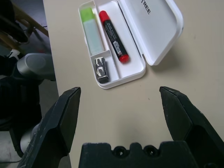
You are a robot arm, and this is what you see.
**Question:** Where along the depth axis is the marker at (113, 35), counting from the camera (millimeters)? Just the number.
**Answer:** 253

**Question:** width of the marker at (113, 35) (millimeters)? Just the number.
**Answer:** 16

